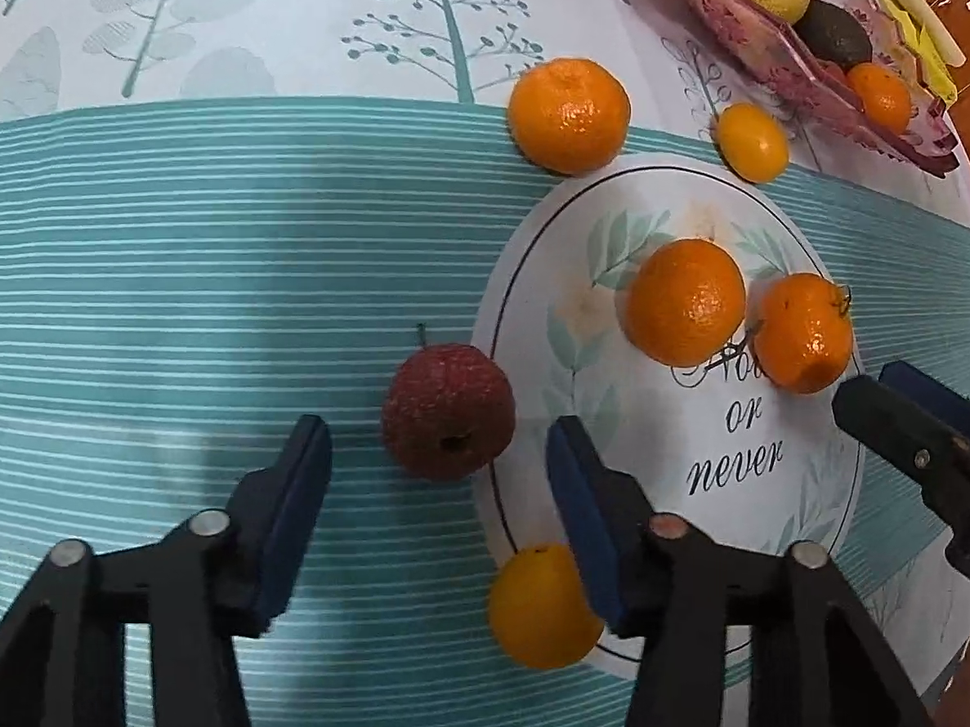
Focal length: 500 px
Let's figure out how wide the rough red fruit is. roughly 0.032 m
Estimate the distance from the camera to the rough red fruit. roughly 0.111 m
Estimate the camera's range to the small yellow citrus. roughly 0.102 m
